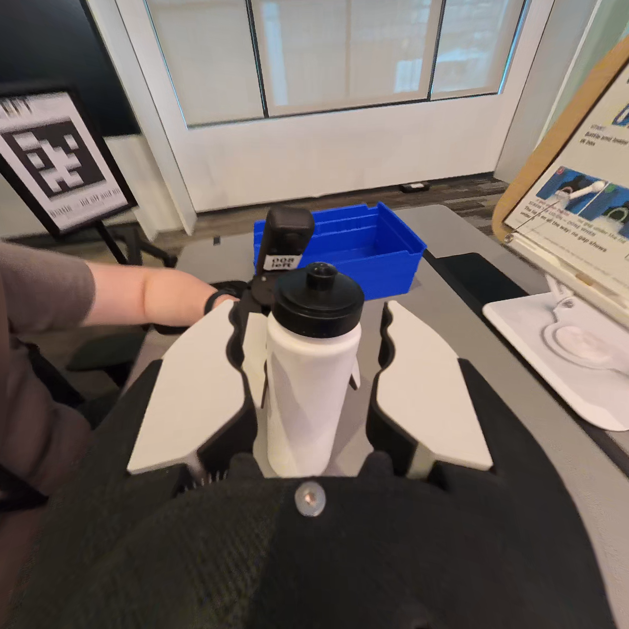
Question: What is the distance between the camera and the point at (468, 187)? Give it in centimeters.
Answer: 284.9 centimeters.

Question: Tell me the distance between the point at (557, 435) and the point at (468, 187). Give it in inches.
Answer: 128.7 inches.

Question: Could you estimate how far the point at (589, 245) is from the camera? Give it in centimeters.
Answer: 28.4 centimeters.

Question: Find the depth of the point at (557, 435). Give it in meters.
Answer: 0.301 meters.

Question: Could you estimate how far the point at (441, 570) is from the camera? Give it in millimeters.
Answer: 42 millimeters.

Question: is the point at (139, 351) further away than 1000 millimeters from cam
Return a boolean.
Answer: False

